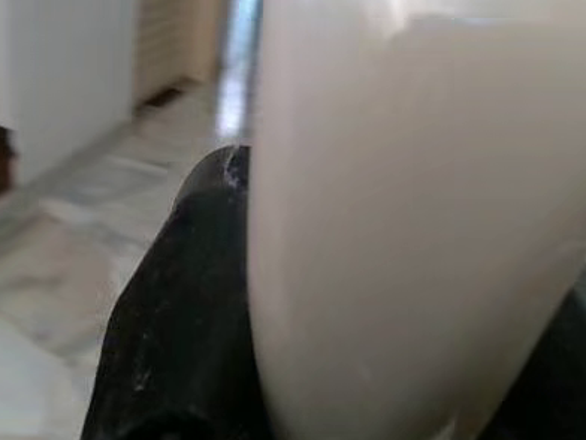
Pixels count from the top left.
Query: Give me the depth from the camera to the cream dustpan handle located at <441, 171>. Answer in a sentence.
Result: The camera depth at the cream dustpan handle located at <441, 171> is 6.0 cm.
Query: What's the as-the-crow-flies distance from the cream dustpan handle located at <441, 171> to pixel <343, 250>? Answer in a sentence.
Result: Measured point to point, the cream dustpan handle located at <441, 171> and pixel <343, 250> are 1.4 cm apart.
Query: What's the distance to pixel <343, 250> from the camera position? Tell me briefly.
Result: Along the camera's viewing axis, pixel <343, 250> is 6.8 cm out.
